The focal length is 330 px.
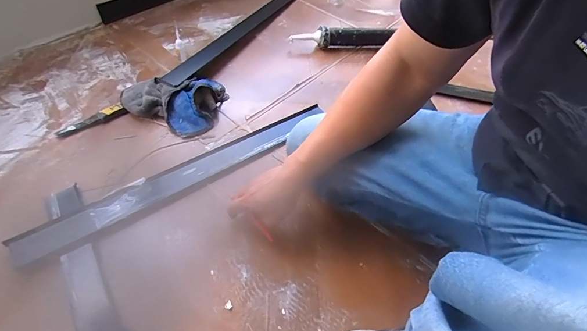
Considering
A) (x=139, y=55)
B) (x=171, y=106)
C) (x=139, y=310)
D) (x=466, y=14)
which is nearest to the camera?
(x=466, y=14)

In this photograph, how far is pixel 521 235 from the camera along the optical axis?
32.2 cm

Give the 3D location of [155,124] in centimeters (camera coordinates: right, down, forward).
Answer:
(-32.3, -9.7, 75.6)

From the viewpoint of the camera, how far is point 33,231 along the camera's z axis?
0.549 metres

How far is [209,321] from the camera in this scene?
0.518 m

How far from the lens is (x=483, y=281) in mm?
168

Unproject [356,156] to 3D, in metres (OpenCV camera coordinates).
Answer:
(0.100, -0.014, 0.527)

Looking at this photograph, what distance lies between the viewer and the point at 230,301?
1.768 ft

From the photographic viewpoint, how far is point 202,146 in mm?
726

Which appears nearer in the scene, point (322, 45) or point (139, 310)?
point (139, 310)

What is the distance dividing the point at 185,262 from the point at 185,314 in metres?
0.091

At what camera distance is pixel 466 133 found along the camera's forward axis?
49.9cm

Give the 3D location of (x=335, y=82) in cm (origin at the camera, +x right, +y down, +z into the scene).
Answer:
(11.5, -22.9, 90.8)

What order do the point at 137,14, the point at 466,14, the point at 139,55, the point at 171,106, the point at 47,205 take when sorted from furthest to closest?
the point at 137,14 → the point at 139,55 → the point at 171,106 → the point at 47,205 → the point at 466,14

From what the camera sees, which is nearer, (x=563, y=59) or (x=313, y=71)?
(x=563, y=59)

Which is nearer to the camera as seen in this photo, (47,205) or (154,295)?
(154,295)

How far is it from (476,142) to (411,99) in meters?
0.103

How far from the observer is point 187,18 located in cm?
103.5

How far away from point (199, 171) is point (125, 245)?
0.625 feet

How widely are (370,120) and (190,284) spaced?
39.5 centimetres

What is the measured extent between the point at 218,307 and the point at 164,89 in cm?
51.4

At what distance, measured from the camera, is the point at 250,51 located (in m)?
0.978

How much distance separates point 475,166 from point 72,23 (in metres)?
1.133
